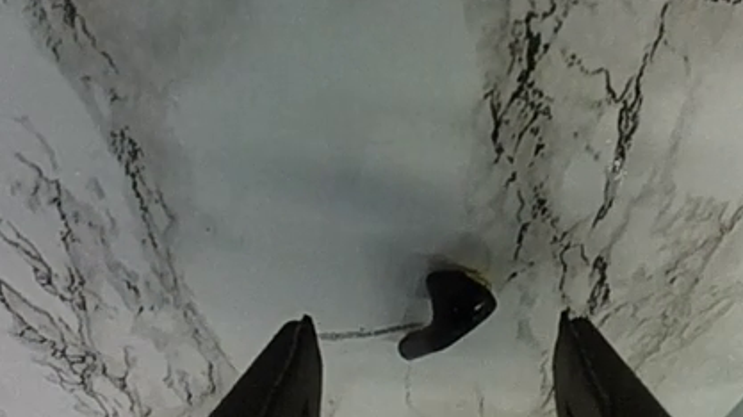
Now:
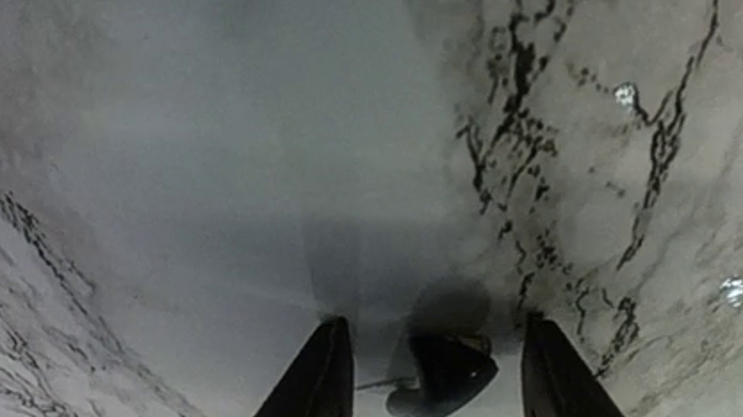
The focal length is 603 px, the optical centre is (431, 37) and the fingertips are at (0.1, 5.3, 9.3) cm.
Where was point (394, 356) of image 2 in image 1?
[414, 294]
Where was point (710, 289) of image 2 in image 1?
[667, 258]
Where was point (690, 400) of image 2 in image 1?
[654, 382]
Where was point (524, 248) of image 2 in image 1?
[523, 198]
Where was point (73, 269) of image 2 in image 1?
[160, 201]
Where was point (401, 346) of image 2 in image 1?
[421, 285]
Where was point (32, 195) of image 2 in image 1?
[146, 129]
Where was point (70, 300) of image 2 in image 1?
[145, 233]
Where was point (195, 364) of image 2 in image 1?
[239, 303]
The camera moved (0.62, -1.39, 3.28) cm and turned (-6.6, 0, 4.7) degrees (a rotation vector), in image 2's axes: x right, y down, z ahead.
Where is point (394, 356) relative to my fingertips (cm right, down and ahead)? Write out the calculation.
Match in image 1: (414, 294)
Lens distortion: too large to triangulate
Depth by eye ~ 9.7 cm
Right of the camera ~ -0.7 cm
Down from the camera ~ 5.7 cm
Offset = (right, down, depth) - fingertips = (-0.7, 5.7, 9.7) - (0.1, 5.3, 9.3) = (-0.8, 0.4, 0.4) cm
If I closed now, would that point be between the fingertips? yes
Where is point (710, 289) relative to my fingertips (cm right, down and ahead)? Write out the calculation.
Match in image 1: (667, 258)
Lens distortion: too large to triangulate
Depth by eye ~ 9.1 cm
Right of the camera ~ 4.9 cm
Down from the camera ~ 4.4 cm
Offset = (right, down, depth) - fingertips = (4.9, 4.4, 9.1) - (0.1, 5.3, 9.3) = (4.8, -0.9, -0.2) cm
If I closed now, would that point be between the fingertips? maybe
